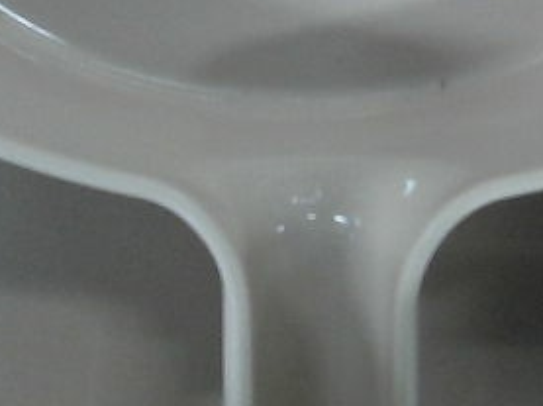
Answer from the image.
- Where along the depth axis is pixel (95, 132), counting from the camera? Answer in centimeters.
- 16.7cm.
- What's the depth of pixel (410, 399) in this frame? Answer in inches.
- 5.9in.
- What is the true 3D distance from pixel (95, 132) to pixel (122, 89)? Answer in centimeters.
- 2.4cm.
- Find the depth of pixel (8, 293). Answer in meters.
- 0.214m.
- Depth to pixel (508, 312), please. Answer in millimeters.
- 212mm.
